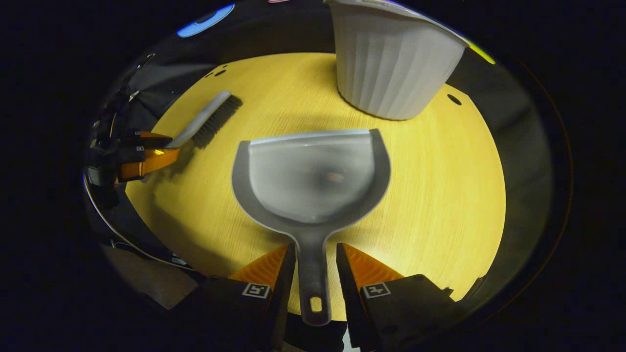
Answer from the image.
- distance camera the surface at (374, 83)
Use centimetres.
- 17.0 cm.
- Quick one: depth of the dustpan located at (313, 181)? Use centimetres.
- 20.2 cm.
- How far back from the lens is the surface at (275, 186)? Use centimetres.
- 20.5 cm.
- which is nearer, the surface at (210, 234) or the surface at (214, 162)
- The surface at (210, 234).
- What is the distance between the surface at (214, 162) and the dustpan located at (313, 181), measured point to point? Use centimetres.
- 18.1 cm.
